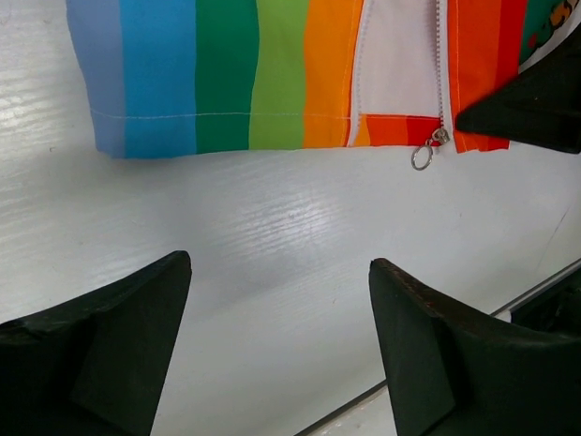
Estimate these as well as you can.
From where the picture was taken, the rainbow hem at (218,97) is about 0.194m away.
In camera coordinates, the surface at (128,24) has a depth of 0.164m.
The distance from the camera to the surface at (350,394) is 0.321m.
